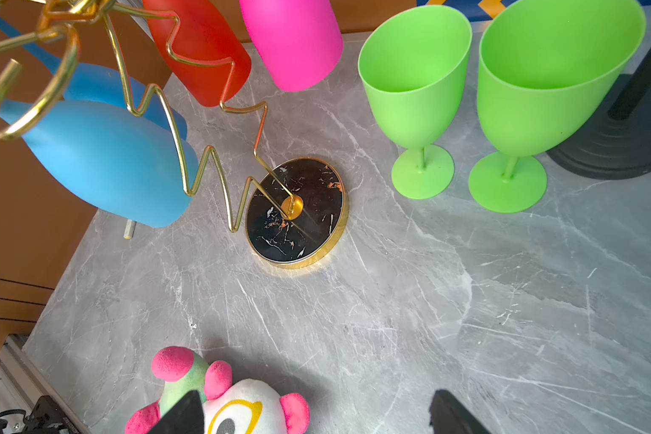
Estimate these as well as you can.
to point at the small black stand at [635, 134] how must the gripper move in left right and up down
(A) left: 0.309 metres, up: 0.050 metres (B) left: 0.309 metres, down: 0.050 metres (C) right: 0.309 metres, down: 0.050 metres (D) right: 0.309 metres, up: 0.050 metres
D
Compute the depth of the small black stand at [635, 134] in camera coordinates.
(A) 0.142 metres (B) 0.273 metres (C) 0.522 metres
B
